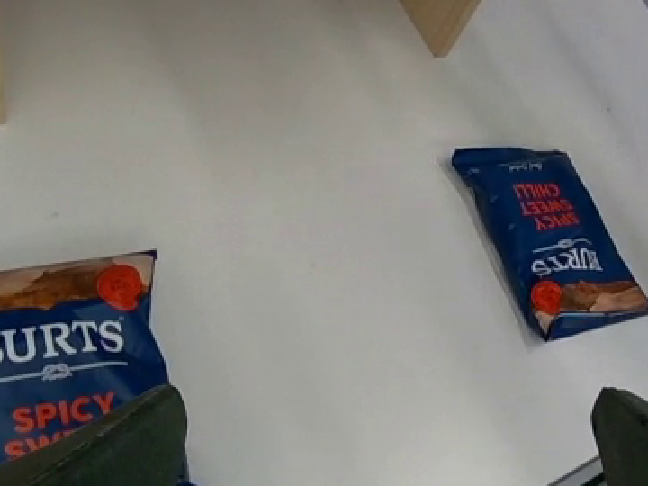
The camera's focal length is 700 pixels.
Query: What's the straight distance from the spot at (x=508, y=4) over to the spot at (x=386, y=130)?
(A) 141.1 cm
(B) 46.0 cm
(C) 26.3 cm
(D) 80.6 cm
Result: C
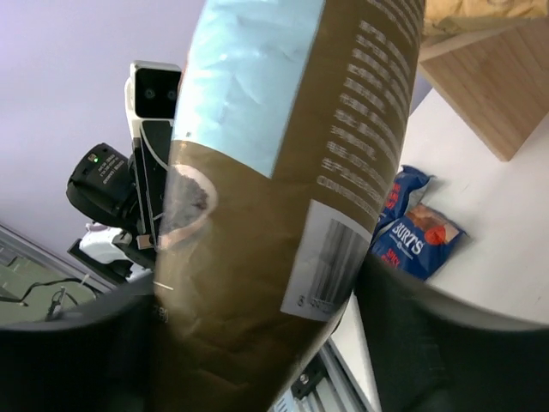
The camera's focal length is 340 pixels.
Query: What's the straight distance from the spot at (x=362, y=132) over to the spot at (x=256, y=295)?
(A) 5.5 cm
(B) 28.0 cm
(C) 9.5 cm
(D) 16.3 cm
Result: A
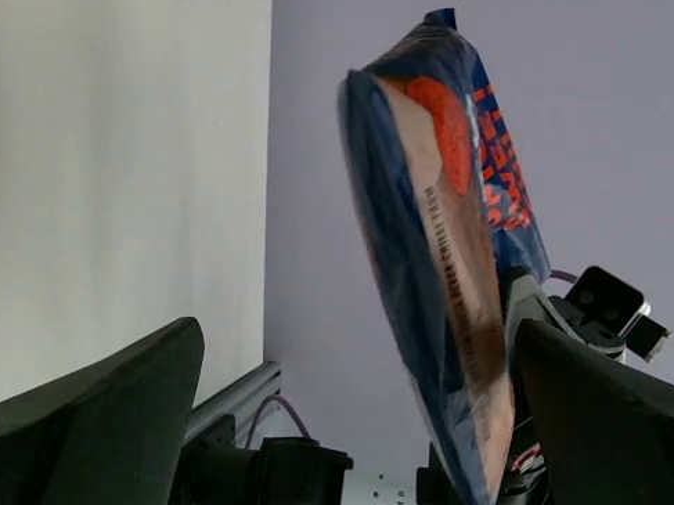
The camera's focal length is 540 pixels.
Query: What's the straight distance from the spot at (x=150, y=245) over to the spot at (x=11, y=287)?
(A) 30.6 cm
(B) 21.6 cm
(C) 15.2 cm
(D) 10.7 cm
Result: C
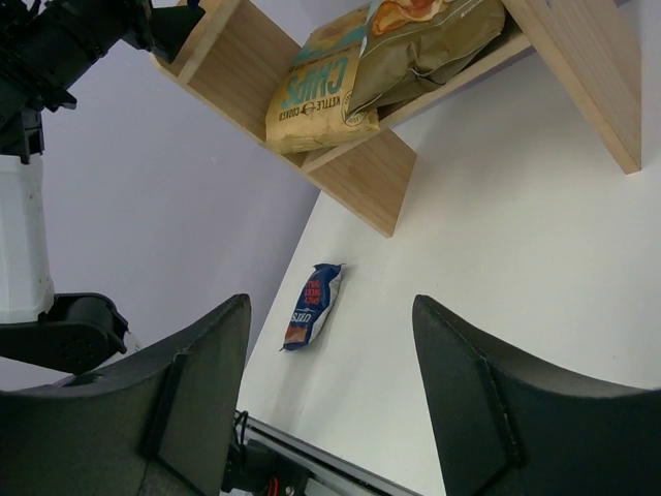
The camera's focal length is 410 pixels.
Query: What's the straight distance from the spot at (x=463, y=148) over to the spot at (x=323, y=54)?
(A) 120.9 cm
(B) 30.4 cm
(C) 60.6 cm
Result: B
